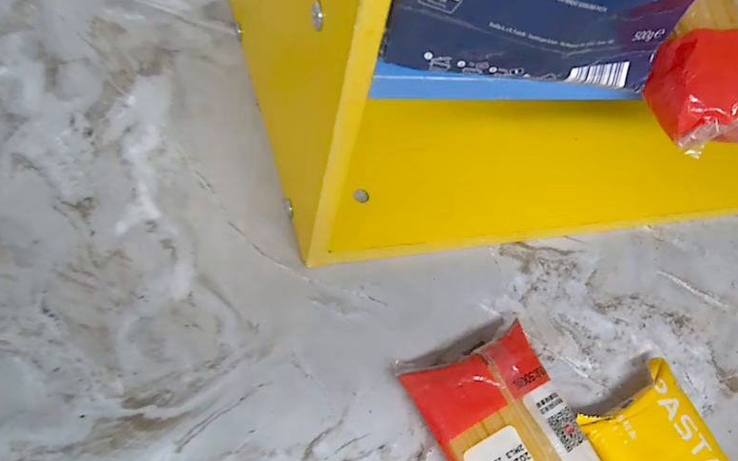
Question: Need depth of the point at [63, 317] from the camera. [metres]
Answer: 0.362 m

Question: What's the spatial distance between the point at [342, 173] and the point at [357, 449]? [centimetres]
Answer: 13.8 cm

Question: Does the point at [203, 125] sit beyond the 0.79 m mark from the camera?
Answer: no

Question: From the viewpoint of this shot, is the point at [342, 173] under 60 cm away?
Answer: yes

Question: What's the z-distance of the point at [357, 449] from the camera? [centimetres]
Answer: 35.1 cm

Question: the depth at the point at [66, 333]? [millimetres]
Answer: 357 mm

